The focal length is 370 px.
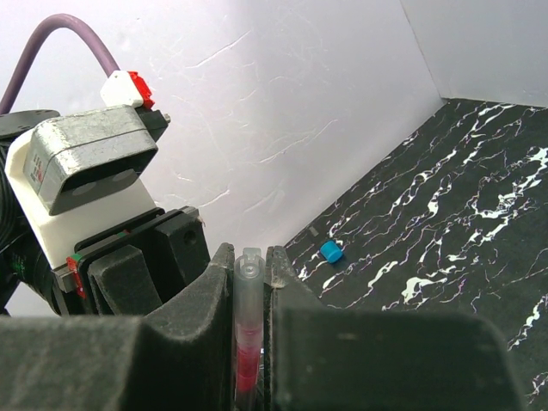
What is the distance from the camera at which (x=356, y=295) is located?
508mm

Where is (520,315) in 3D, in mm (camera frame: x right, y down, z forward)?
(249, 111, 372)

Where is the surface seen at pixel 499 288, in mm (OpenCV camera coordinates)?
(246, 91, 404)

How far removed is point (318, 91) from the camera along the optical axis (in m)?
0.653

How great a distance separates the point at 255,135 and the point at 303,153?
0.098 m

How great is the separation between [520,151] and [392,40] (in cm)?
30.0

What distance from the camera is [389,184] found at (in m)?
0.639

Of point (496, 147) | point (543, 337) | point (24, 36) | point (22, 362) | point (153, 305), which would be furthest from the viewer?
point (496, 147)

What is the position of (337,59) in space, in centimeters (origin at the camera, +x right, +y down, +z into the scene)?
(11.0, -25.2, 64.7)

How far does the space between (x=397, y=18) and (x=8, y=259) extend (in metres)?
0.690

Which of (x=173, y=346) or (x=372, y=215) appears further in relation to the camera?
(x=372, y=215)

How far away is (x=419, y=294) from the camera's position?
45.4 cm

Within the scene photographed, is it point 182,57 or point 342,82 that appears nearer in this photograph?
point 182,57

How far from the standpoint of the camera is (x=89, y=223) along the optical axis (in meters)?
0.170

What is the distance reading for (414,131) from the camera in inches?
28.03

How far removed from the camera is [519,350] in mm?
351

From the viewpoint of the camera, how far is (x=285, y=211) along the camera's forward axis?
2.296ft

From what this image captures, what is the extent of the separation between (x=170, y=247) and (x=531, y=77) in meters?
0.607

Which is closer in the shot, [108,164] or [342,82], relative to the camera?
[108,164]

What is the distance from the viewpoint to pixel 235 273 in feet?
0.365

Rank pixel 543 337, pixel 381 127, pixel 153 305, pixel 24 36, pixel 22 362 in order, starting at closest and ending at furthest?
1. pixel 22 362
2. pixel 153 305
3. pixel 543 337
4. pixel 24 36
5. pixel 381 127

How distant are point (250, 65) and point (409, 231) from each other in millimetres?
354

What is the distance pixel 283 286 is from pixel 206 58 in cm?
54.4
